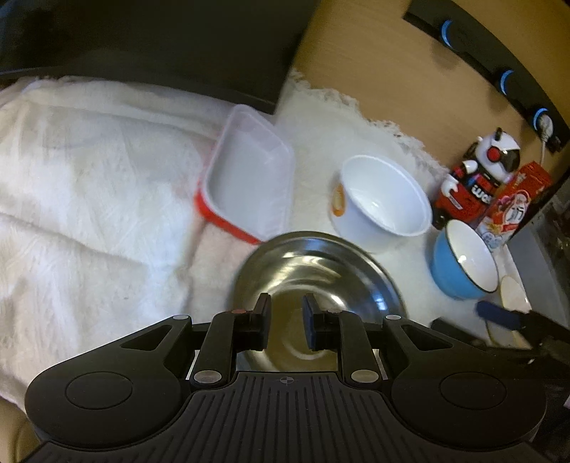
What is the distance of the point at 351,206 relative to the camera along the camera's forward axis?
30.9cm

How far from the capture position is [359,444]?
38 millimetres

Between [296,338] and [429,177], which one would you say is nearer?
[296,338]

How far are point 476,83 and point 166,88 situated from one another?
0.555m

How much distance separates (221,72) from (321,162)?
209 millimetres

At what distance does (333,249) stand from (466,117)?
420 millimetres

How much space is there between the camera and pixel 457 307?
1.178 ft

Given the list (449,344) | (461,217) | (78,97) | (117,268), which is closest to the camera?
(449,344)

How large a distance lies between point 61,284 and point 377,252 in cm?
39.8

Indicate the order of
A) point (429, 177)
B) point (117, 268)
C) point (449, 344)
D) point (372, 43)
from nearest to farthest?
point (449, 344) → point (117, 268) → point (372, 43) → point (429, 177)

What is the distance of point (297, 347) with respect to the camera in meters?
0.244

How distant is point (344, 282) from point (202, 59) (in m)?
0.342

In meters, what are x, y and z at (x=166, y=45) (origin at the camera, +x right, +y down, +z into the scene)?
(-0.170, -0.265, 0.277)

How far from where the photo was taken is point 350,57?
14.92 inches

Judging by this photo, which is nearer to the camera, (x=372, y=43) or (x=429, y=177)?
(x=372, y=43)

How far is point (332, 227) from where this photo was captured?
37.2 cm

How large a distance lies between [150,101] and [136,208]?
18.7 centimetres

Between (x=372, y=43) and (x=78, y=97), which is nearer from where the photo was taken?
(x=78, y=97)

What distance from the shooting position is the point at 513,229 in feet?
1.388

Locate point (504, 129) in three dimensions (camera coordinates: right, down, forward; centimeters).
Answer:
(46.8, -22.3, 39.3)

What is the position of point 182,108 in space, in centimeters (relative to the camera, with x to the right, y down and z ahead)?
(-15.5, -18.5, 34.3)

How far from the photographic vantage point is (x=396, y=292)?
9.93 inches

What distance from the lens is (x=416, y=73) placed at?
1.224 feet
